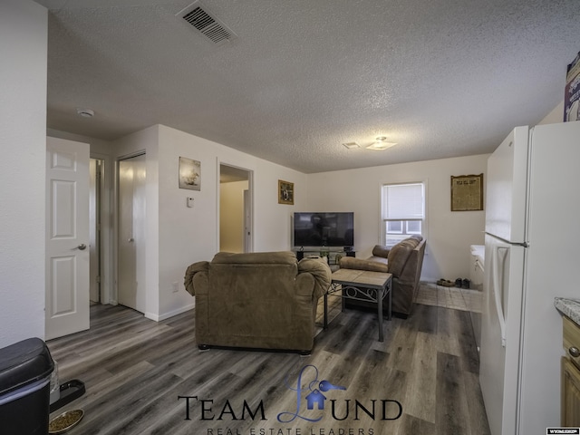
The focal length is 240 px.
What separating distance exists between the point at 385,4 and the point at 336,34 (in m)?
0.30

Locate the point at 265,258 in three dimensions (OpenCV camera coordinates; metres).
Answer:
(-0.21, 0.36, 2.10)

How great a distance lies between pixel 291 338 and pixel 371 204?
12.7 ft

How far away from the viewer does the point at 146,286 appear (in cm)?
301

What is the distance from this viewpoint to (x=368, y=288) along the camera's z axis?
2.66m

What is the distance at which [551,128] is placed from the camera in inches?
38.3

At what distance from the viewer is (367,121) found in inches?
109

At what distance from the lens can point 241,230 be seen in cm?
691

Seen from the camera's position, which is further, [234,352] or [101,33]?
[234,352]

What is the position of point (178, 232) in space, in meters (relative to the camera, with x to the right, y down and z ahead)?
(-1.43, 0.19, 3.08)

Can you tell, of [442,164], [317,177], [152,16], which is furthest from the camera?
[317,177]

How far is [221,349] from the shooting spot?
2.25 metres

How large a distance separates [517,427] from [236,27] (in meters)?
2.43

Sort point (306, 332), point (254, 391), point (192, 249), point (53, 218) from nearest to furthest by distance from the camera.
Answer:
point (254, 391), point (306, 332), point (53, 218), point (192, 249)

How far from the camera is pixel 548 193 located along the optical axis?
981 millimetres

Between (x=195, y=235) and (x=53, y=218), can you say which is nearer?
(x=53, y=218)

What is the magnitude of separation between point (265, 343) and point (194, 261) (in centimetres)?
165

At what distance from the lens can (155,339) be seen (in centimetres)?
244

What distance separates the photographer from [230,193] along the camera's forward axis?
23.3 feet

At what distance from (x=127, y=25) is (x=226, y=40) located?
553mm

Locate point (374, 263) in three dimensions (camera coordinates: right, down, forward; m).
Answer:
(1.06, 0.58, 3.00)

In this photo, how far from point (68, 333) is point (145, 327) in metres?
0.75

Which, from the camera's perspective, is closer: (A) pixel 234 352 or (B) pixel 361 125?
(A) pixel 234 352
